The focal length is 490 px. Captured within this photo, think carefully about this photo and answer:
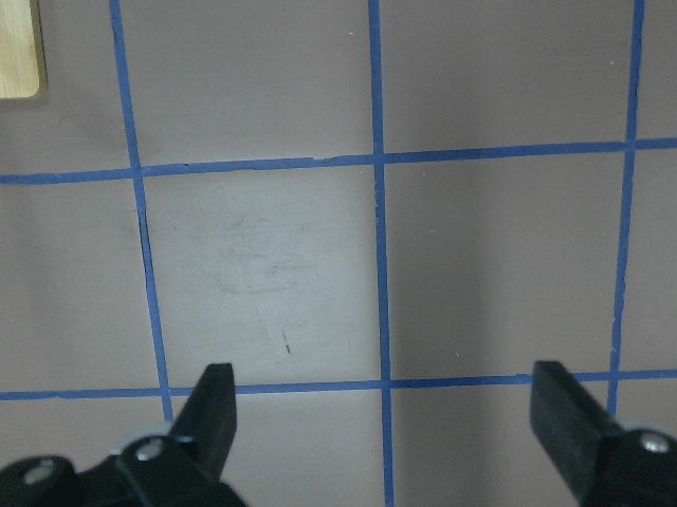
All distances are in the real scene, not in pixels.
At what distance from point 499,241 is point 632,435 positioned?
1.304 feet

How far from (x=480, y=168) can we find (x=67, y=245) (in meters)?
0.422

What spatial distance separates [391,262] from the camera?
491 millimetres

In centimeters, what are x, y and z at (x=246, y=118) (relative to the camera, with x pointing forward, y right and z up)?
(47.4, -9.3, 13.0)

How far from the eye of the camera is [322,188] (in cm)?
48.2

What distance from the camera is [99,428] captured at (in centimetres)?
52.6

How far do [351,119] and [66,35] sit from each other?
0.285 meters

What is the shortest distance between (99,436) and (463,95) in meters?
0.518

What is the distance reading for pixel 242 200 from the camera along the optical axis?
1.594 feet

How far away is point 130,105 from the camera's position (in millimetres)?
475

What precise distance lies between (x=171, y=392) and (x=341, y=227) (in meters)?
0.251

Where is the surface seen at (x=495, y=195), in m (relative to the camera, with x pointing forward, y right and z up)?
(0.480, 0.149, 0.056)

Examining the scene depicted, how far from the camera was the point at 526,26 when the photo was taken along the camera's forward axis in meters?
0.459

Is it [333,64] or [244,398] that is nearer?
[333,64]

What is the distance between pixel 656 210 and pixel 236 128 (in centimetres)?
41.9

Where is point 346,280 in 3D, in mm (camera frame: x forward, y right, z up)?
(495, 3, -28)

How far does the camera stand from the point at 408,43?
46.1 centimetres

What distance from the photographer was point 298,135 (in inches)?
18.72

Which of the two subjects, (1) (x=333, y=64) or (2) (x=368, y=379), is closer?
(1) (x=333, y=64)

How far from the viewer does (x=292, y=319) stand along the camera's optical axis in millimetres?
502
